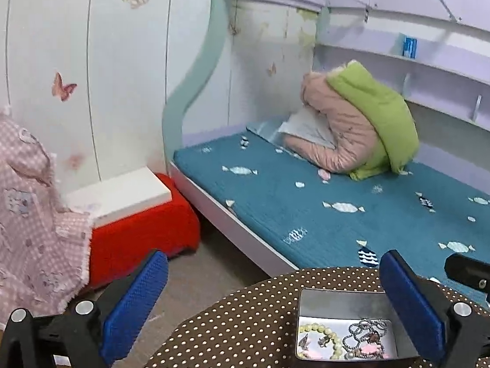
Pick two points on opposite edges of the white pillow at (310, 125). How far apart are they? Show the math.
Actual size ≈ 17.1 cm
Opposite edges: (306, 140), (316, 110)
Size in pixels = sqrt((316 - 306)^2 + (140 - 110)^2) = 32 px
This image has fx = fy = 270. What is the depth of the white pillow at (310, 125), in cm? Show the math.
Depth = focal length * actual size / size in pixels = 270 * 17.1 / 32 = 144.3 cm
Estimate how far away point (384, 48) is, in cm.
147.8
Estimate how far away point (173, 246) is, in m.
1.182
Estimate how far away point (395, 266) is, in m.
0.096
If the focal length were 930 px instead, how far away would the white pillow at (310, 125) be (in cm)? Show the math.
Depth = focal length * actual size / size in pixels = 930 * 17.1 / 32 = 497.0 cm
